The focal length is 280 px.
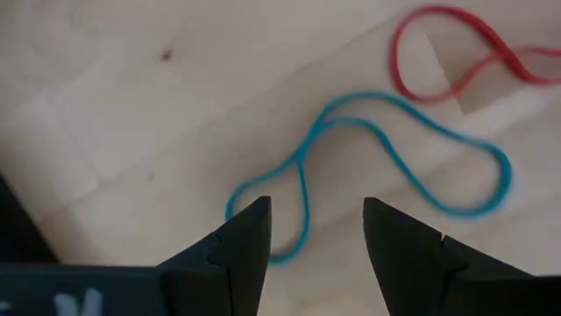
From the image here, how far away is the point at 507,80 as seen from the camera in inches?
4.20

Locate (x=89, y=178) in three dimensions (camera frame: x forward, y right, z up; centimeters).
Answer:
(12.4, -8.5, -0.8)

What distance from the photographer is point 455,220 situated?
0.12 metres

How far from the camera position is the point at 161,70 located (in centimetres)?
11.5

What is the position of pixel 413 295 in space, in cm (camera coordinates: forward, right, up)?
(7.1, 3.3, -3.4)

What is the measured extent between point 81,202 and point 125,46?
0.232ft

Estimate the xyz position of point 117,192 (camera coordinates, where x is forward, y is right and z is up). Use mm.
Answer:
(124, -73, -14)

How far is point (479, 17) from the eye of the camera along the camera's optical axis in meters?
0.10

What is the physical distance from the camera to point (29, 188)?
127 mm

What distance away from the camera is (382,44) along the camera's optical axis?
108mm

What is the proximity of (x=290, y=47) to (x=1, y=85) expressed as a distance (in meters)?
0.12

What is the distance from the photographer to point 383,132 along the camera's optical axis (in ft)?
0.37

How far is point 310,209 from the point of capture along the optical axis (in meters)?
0.12

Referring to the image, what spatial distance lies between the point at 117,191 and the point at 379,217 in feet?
0.36

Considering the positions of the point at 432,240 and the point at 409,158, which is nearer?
the point at 432,240

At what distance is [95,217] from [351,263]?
0.380 ft

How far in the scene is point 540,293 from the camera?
0.04m

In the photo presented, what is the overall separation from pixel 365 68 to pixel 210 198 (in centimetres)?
8.3

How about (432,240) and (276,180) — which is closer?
(432,240)

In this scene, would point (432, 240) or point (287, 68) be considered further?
point (287, 68)

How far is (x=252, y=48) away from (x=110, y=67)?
0.195 ft
